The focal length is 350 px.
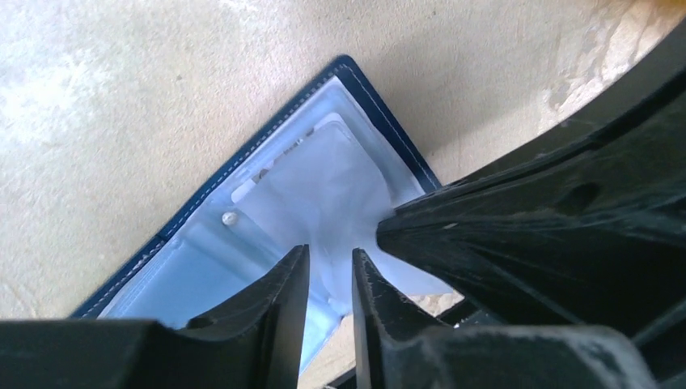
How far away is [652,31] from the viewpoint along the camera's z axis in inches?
7.80

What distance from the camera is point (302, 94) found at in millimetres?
137

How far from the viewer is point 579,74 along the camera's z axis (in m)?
0.190

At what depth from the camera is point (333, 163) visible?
5.79 inches

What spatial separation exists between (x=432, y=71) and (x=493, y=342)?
0.144 m

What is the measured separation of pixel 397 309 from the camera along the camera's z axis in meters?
0.083

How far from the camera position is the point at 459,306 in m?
0.229

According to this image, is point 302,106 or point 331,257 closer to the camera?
point 302,106

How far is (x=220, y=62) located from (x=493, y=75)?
12.6cm

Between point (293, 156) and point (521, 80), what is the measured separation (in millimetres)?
124

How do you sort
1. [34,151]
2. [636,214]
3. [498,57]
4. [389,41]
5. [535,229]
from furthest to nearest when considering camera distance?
[498,57], [389,41], [34,151], [535,229], [636,214]

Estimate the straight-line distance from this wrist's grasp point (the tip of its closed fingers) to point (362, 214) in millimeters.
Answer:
24

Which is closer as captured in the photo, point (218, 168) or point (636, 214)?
point (636, 214)

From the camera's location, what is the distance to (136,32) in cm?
11.1

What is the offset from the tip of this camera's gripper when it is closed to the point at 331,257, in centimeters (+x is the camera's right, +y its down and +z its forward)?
(0.0, 0.4, 1.5)

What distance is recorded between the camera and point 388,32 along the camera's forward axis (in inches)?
5.59

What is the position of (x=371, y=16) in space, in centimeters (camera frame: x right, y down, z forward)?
(0.9, -7.1, 13.7)

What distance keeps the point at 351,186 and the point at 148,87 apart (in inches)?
3.33

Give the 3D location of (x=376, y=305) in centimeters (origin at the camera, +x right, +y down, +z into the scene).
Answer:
(0.7, 2.6, 8.5)

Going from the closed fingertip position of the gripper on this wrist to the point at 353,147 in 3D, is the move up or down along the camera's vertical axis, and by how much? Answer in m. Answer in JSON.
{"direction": "up", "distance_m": 0.046}

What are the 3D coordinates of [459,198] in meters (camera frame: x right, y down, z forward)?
(0.034, 0.000, 0.108)

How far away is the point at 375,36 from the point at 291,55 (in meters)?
0.036

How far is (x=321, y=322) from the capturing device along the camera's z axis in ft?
0.601

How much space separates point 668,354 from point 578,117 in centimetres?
5.6

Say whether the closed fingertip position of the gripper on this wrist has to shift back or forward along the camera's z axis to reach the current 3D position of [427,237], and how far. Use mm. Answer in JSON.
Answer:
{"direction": "back", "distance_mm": 30}

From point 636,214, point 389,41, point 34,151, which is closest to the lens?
point 636,214

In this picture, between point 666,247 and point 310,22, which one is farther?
point 310,22
